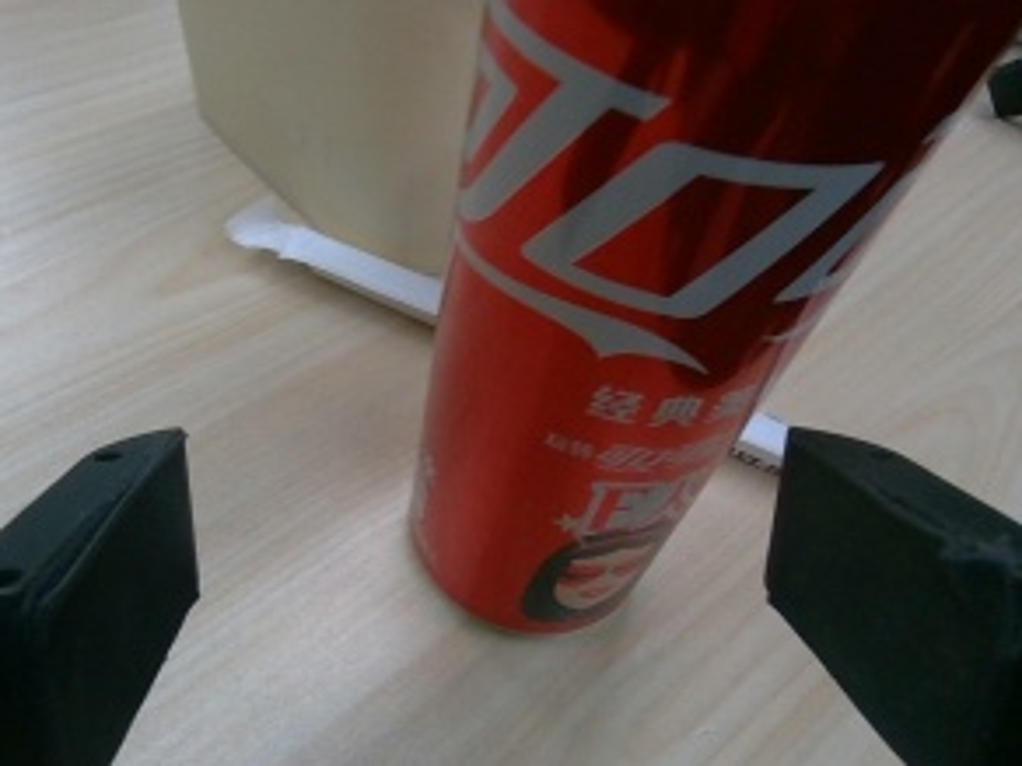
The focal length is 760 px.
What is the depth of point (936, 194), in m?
0.30
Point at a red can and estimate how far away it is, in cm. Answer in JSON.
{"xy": [701, 131], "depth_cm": 7.6}
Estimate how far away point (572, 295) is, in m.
0.10
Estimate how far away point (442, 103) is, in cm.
19.7
